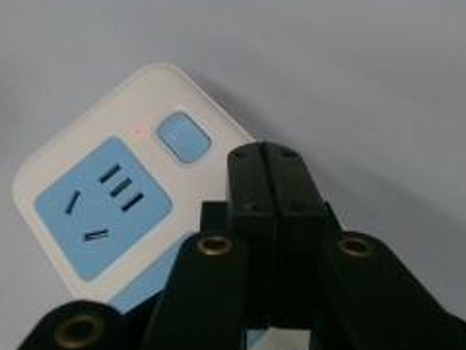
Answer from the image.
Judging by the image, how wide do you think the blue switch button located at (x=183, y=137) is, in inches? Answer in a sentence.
Measured across, the blue switch button located at (x=183, y=137) comes to 0.5 in.
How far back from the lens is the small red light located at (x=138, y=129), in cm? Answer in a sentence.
Looking through the camera, the small red light located at (x=138, y=129) is about 13.7 cm away.
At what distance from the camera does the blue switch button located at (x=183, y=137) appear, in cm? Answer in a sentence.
The blue switch button located at (x=183, y=137) is at a depth of 13.4 cm.
